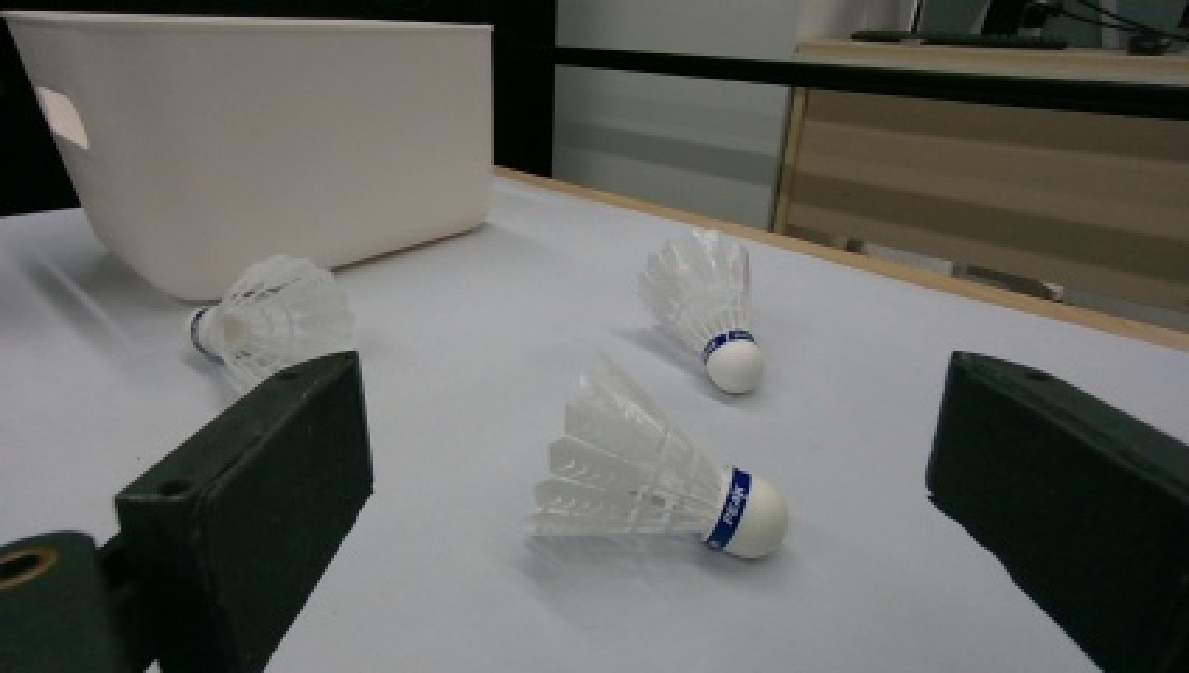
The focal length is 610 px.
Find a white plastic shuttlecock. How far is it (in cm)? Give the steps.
Location: (696, 279)
Endpoints: (661, 319), (749, 307)
Size in the image = √((749 - 661)² + (319 - 307)²) = 89 px
Real size ≈ 4.4 cm
Distance = focal length · real size / size in the image = 610 · 4.4 / 89 = 30.2 cm
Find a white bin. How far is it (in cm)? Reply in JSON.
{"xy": [265, 136], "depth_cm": 33.3}
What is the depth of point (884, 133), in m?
1.330
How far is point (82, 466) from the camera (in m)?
0.226
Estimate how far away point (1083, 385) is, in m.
0.298
